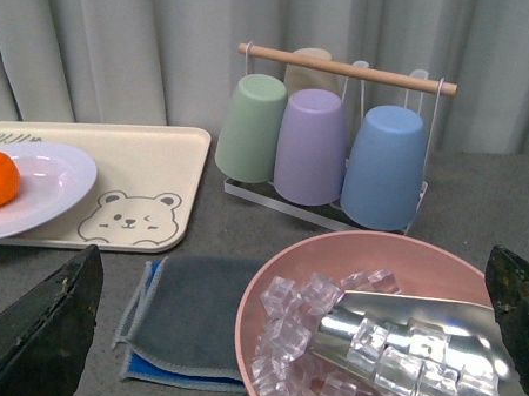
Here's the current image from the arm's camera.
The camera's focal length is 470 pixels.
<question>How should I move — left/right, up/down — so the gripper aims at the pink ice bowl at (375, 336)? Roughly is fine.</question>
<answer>Right 8 centimetres and down 20 centimetres.</answer>
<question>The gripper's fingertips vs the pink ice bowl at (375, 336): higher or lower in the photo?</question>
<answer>Higher.</answer>
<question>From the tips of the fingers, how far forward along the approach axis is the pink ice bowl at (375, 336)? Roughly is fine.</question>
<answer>Roughly 14 centimetres.</answer>
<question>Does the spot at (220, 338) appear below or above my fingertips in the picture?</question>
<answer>Below.</answer>
